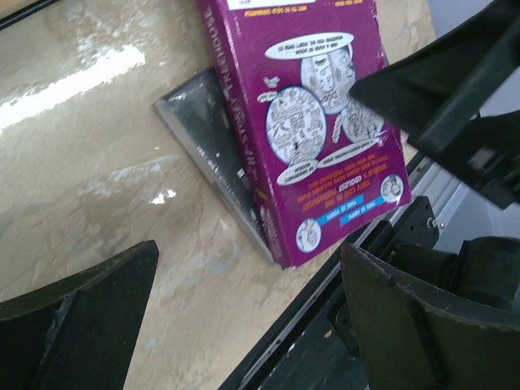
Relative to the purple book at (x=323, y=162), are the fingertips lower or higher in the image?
Lower
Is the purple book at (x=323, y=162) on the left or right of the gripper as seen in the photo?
Right
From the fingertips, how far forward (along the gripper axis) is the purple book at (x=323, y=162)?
0.086 m
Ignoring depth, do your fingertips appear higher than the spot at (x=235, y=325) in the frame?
Yes
